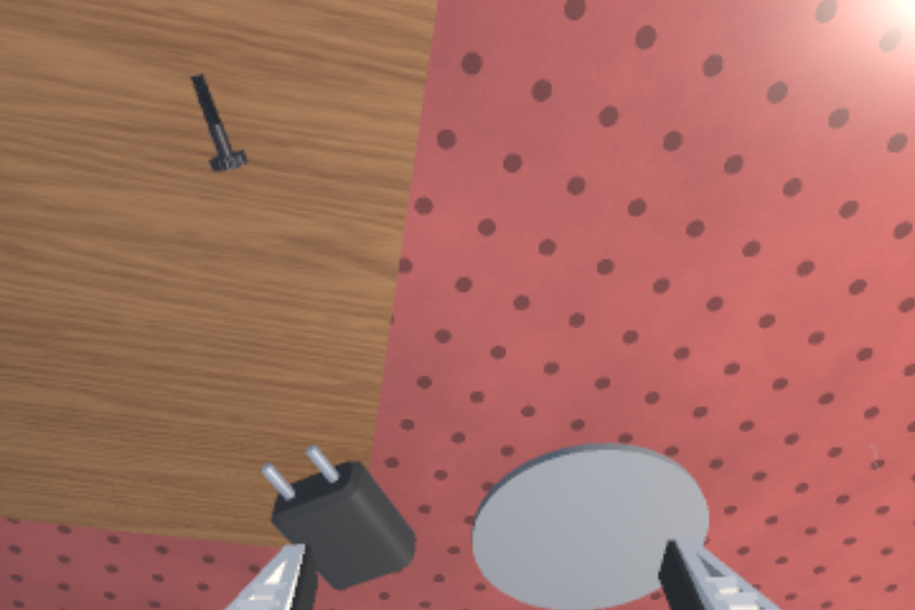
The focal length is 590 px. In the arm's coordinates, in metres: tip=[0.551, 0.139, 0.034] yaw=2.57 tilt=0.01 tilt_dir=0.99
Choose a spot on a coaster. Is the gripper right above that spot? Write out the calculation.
Coaster: pixel (585, 524)
Where the gripper would land: (469, 358)
Offset right in the picture ≈ 0.048 m
Offset up in the picture ≈ -0.077 m
Picture right, in the arm's axes = (cos(yaw), sin(yaw)) = (cos(2.57), sin(2.57)) = (-0.841, 0.541)
Picture up, in the arm's axes = (-sin(yaw), cos(yaw)) = (-0.541, -0.841)
Move = offset right × picture right + offset up × picture up = 0.048 × (-0.841, 0.541) + (-0.077) × (-0.541, -0.841) = (0.001, 0.091) m
Target = tip + move = (0.551, 0.139) + (0.001, 0.091) = (0.552, 0.230) m
Distance to move = √(0.001² + 0.091²) = 0.091 m
Lined up (within 0.02 m)? 0.091 ≥ 0.02, so no
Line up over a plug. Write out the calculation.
Plug: pixel (341, 522)
Where the gripper would land: (469, 358)
Offset right in the picture ≈ -0.046 m
Offset up in the picture ≈ -0.057 m
Picture right, in the arm's axes = (cos(yaw), sin(yaw)) = (cos(2.57), sin(2.57)) = (-0.841, 0.541)
Picture up, in the arm's axes = (-sin(yaw), cos(yaw)) = (-0.541, -0.841)
Move = offset right × picture right + offset up × picture up = -0.046 × (-0.841, 0.541) + (-0.057) × (-0.541, -0.841) = (0.070, 0.023) m
Target = tip + move = (0.551, 0.139) + (0.070, 0.023) = (0.621, 0.162) m
Distance to move = √(0.070² + 0.023²) = 0.074 m
Lined up before moving (within 0.02 m)? 0.074 ≥ 0.02, so no
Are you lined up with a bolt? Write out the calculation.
Bolt: pixel (217, 130)
Where the gripper would land: (469, 358)
Offset right in the picture ≈ -0.067 m
Offset up in the picture ≈ 0.075 m
Picture right, in the arm's axes = (cos(yaw), sin(yaw)) = (cos(2.57), sin(2.57)) = (-0.841, 0.541)
Picture up, in the arm's axes = (-sin(yaw), cos(yaw)) = (-0.541, -0.841)
Move = offset right × picture right + offset up × picture up = -0.067 × (-0.841, 0.541) + 0.075 × (-0.541, -0.841) = (0.016, -0.099) m
Target = tip + move = (0.551, 0.139) + (0.016, -0.099) = (0.567, 0.040) m
Distance to move = √(0.016² + (-0.099)²) = 0.100 m
Lined up (within 0.02 m)? 0.100 ≥ 0.02, so no
